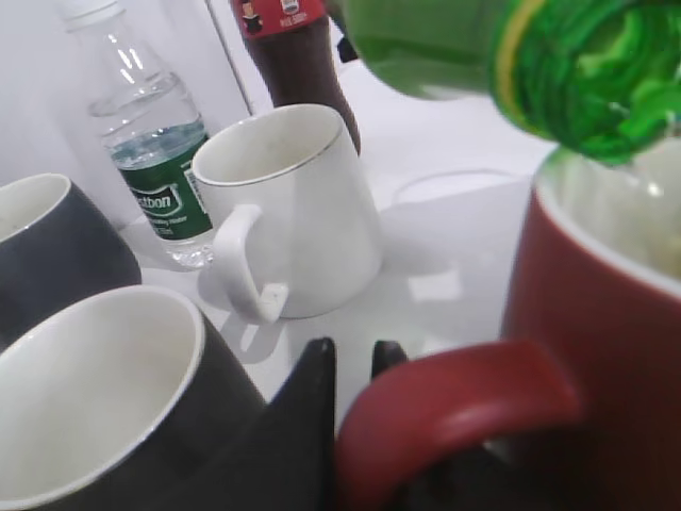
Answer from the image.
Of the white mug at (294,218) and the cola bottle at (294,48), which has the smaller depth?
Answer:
the white mug
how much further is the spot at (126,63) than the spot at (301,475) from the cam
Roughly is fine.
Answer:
approximately 229mm
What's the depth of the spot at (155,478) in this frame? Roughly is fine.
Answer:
approximately 139mm
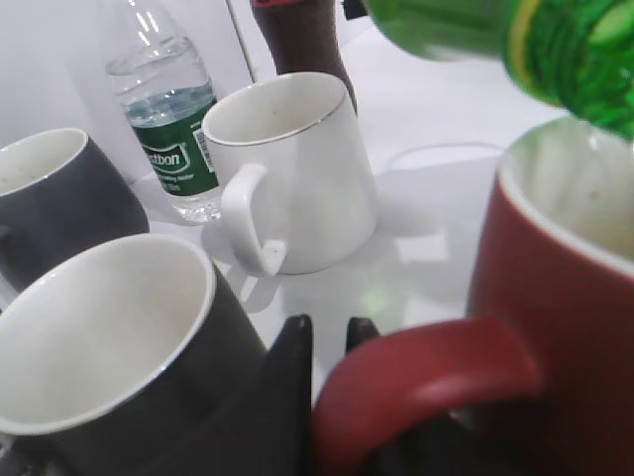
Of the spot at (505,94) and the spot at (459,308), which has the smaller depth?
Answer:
the spot at (459,308)
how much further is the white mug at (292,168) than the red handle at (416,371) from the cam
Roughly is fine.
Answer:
approximately 169mm
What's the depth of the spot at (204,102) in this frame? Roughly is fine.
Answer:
approximately 309mm
